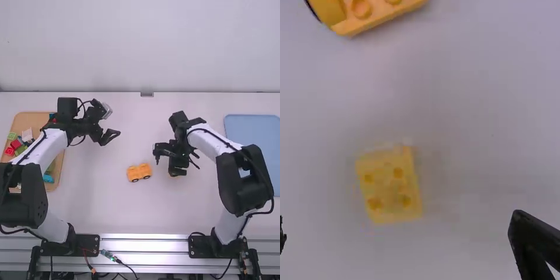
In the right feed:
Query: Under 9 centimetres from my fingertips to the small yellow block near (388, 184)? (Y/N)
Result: Y.
